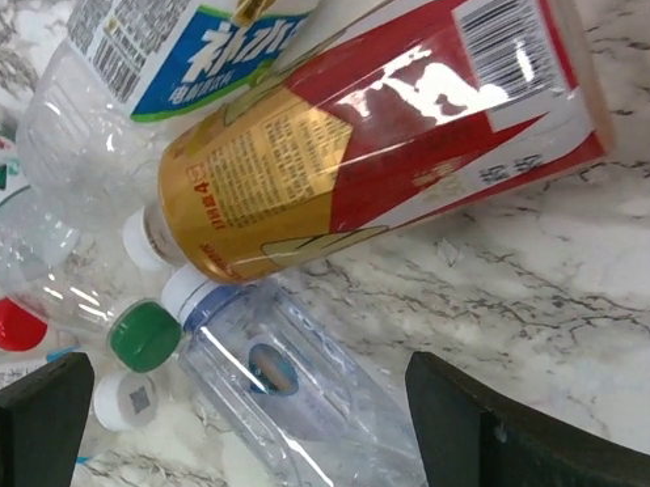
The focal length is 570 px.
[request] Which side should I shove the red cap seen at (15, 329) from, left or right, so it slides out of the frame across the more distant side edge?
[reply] left
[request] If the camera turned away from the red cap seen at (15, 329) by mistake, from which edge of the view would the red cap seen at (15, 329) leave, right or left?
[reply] left
